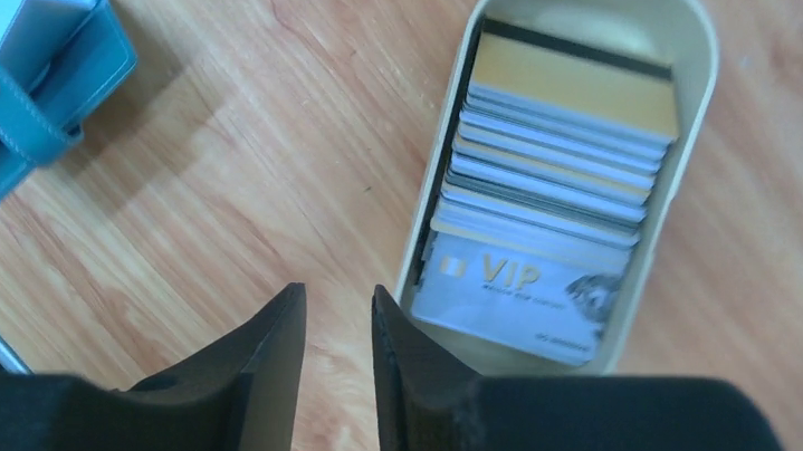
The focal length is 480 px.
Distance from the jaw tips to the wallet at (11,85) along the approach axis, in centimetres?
Approx. 7.8 centimetres

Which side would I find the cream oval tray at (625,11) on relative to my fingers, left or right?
Right

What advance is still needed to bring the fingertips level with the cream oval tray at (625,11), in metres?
Approx. 0.131 metres

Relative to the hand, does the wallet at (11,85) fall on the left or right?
Left

